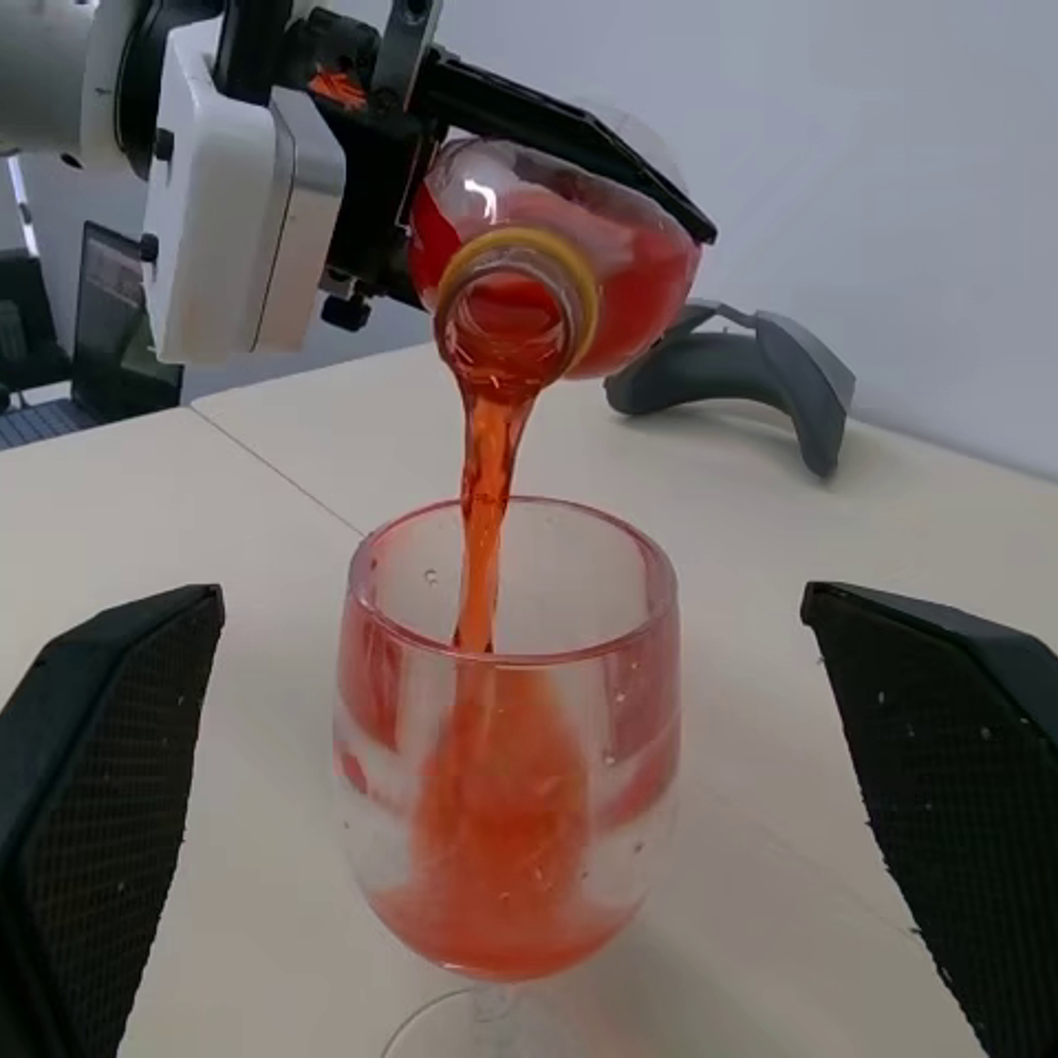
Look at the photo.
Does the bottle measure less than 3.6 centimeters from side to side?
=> No.
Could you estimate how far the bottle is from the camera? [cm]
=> Approximately 16.7 centimeters.
